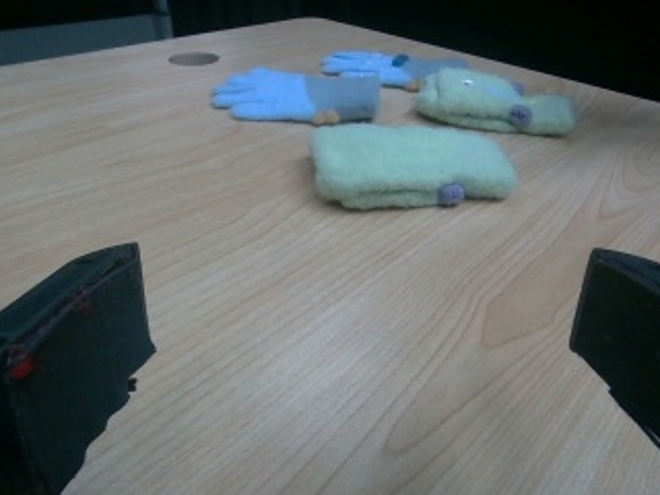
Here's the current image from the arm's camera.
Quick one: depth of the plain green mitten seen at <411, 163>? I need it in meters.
0.239 meters
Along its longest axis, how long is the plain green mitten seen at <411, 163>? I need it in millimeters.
107 millimeters
